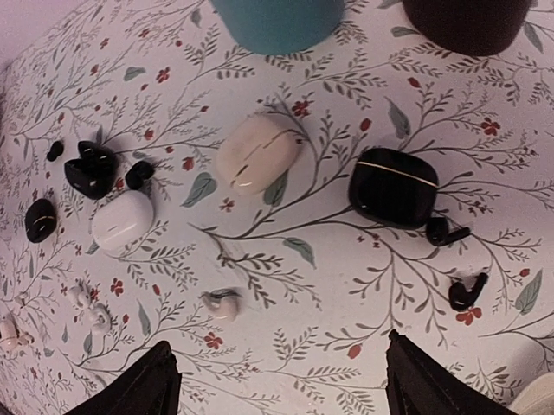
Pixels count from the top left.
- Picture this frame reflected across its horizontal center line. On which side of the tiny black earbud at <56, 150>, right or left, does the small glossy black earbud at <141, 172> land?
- right
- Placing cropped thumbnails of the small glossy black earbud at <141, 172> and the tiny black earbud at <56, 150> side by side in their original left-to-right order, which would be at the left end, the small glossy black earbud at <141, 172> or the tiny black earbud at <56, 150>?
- the tiny black earbud
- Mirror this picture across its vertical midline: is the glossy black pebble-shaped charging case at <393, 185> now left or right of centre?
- left
